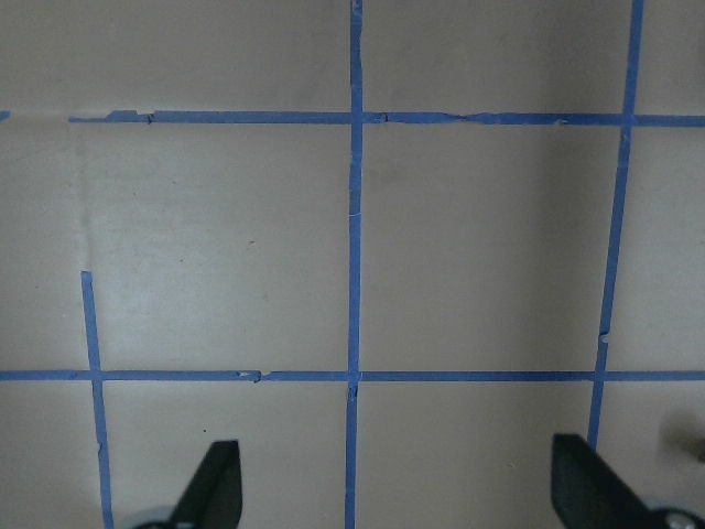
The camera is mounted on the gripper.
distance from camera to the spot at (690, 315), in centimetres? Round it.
I'd say 48 centimeters.

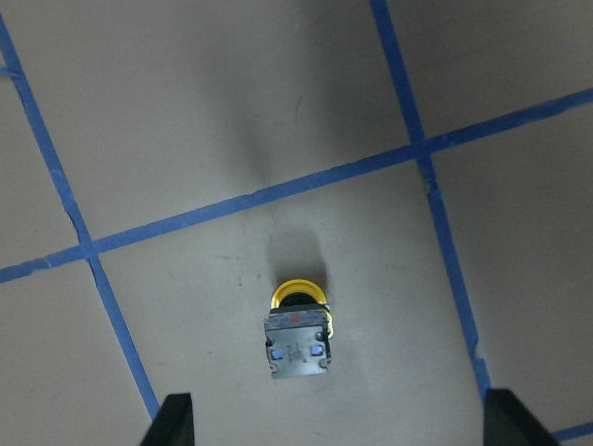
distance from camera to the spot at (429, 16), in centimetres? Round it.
I'd say 30 centimeters.

